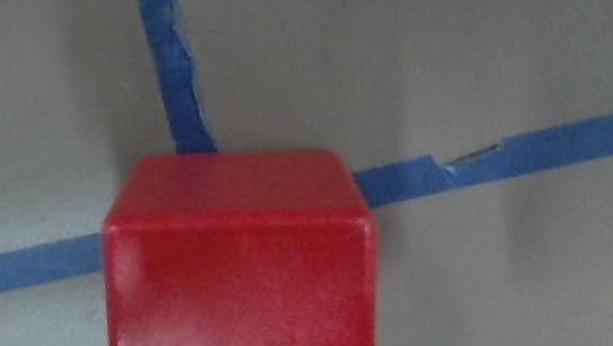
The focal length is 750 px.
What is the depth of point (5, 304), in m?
0.19
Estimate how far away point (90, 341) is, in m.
0.20
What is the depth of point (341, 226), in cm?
13.3
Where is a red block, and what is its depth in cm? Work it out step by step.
Location: (240, 255)
Opposite edges: (107, 306), (373, 306)
Span in the image = 373 - 107 = 266 px
True span: about 4.8 cm
Depth = focal length * true span / span in the image = 750 * 4.8 / 266 = 13.5 cm
